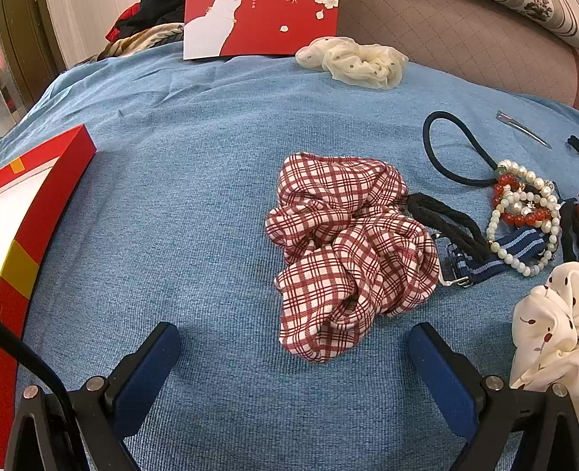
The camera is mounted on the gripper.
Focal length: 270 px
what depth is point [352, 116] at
7.7 in

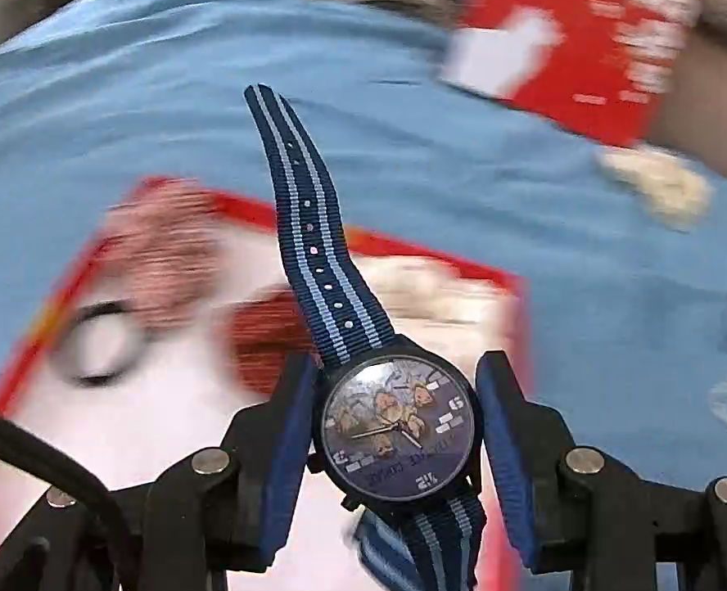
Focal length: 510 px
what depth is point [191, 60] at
18.6 in

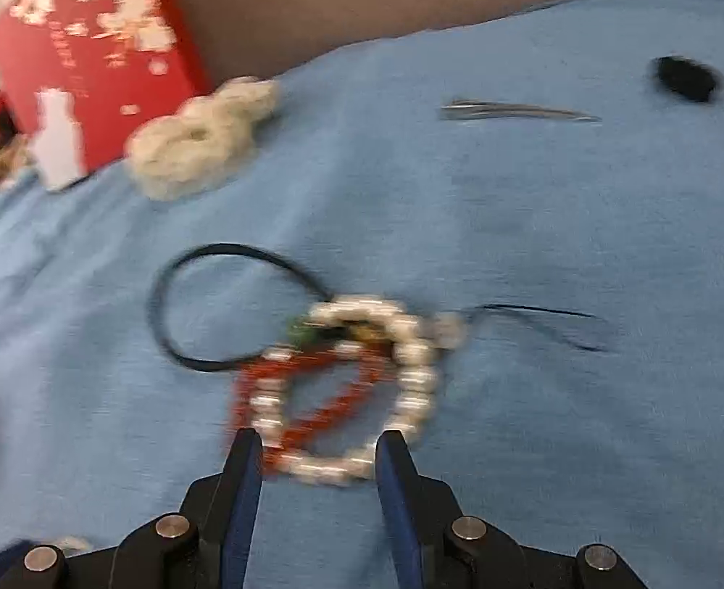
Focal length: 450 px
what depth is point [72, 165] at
15.7 in

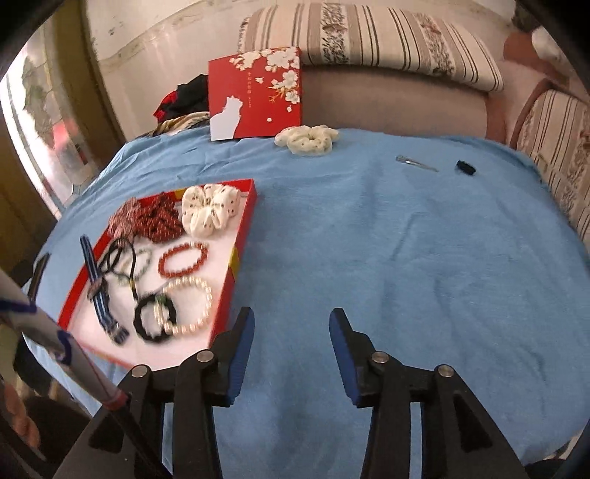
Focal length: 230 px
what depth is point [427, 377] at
2.5 in

